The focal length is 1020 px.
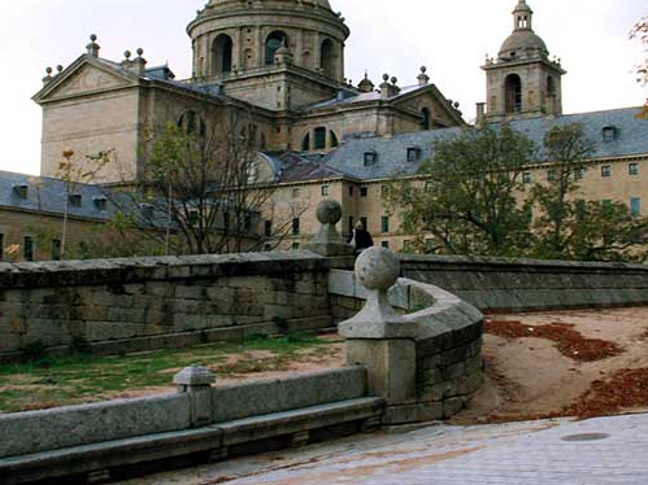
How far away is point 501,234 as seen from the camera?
43.3 metres

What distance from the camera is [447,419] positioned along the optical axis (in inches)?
512

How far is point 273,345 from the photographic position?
56.7ft

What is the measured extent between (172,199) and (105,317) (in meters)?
21.6

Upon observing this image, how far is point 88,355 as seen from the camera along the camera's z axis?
15846 mm

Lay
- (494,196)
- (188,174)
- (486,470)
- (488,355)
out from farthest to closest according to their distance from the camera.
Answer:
(494,196) > (188,174) > (488,355) > (486,470)

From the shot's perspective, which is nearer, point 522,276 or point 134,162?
point 522,276

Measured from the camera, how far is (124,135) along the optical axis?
252 feet

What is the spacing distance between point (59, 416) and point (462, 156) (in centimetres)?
3871

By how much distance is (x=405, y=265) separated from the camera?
21.2 metres

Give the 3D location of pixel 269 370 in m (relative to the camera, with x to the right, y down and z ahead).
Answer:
(-0.76, 1.78, 14.32)

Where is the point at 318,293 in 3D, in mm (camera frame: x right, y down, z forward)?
(-105, 1005, 20122)

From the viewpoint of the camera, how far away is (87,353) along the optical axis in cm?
1591

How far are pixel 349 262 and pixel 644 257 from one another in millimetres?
30090

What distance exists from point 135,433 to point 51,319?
6248mm

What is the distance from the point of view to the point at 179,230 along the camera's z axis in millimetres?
39746

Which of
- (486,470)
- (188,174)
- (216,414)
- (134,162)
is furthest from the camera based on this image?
(134,162)

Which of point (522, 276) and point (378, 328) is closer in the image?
point (378, 328)

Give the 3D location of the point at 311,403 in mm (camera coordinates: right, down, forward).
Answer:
(-148, 1819, 11572)

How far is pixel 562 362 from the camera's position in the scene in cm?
1703

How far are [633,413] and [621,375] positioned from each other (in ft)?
14.3

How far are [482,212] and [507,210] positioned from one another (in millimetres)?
1046

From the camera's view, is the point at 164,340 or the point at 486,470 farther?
the point at 164,340
